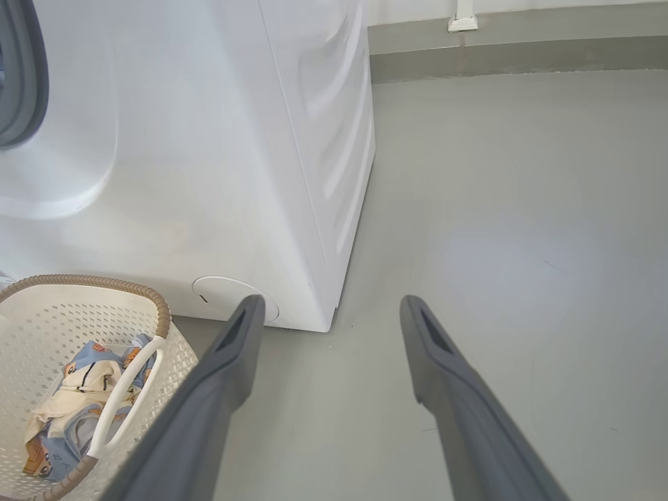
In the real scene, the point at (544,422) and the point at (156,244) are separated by 0.413 m, point to point.
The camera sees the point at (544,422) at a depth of 0.335 m.
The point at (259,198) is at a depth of 0.251 m.
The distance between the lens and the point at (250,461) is 0.350 m.
